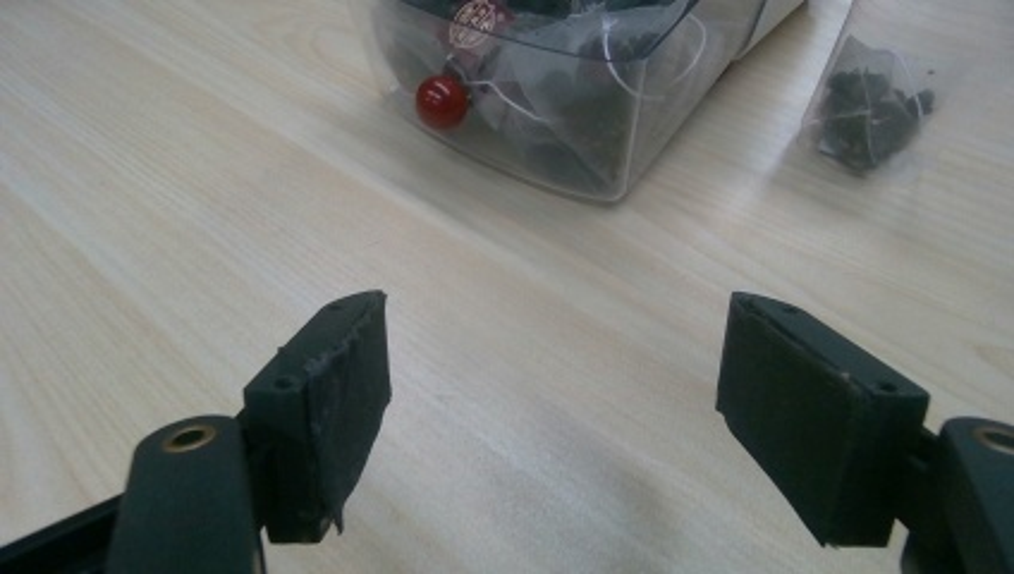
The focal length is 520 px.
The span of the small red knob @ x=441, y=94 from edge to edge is 0.6 inches.
